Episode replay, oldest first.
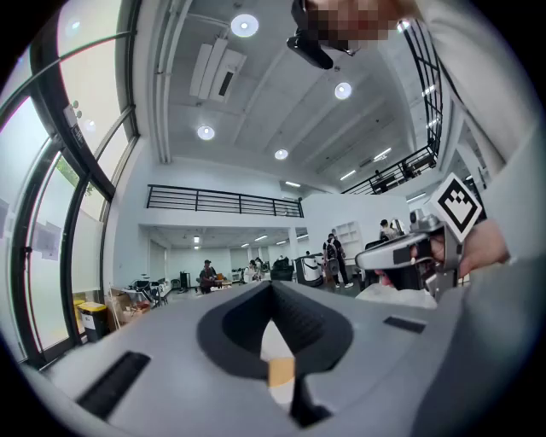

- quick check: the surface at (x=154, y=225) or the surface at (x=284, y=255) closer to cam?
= surface at (x=154, y=225)
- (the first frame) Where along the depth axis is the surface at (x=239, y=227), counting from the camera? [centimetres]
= 432
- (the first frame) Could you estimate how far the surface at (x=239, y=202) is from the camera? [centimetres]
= 478
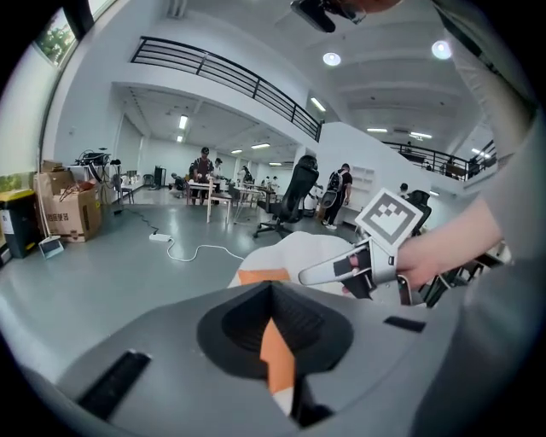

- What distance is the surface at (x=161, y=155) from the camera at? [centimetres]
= 481
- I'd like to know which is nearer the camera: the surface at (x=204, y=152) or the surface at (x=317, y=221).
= surface at (x=204, y=152)
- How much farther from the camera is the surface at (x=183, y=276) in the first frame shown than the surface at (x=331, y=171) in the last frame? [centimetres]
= 196
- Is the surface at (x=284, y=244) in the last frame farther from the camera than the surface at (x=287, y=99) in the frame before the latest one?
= No
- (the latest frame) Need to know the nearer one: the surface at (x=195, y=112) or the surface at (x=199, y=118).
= surface at (x=195, y=112)
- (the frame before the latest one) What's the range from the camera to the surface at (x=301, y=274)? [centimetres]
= 426
